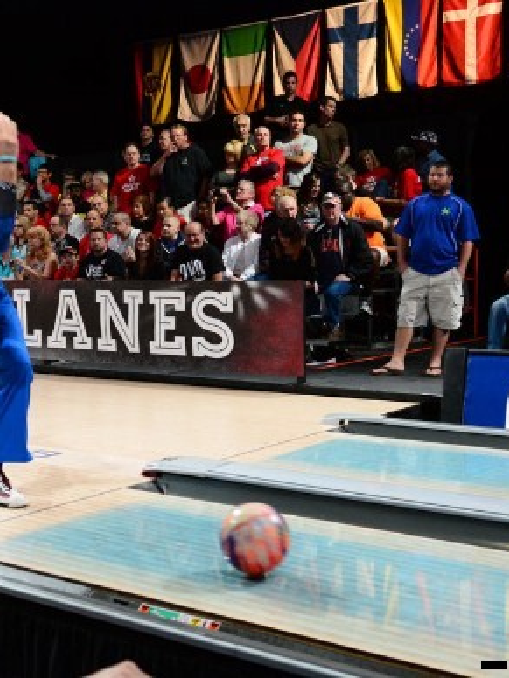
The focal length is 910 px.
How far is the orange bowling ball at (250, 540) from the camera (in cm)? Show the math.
Endpoints: (254, 501), (254, 579)
Physical span ≈ 23.7 cm
Span in the image = 579 - 501 = 78 px
Distance = focal length · physical span / span in the image = 910 · 23.7 / 78 = 276.5 cm
